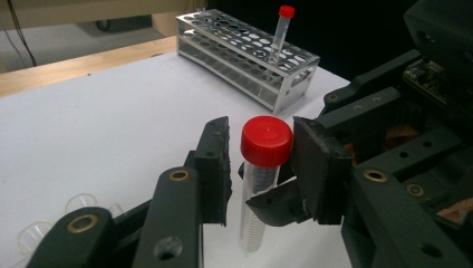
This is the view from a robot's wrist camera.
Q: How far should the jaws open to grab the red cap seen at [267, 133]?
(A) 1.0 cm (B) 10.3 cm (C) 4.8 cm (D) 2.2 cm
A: D
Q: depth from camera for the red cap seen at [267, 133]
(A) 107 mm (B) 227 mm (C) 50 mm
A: A
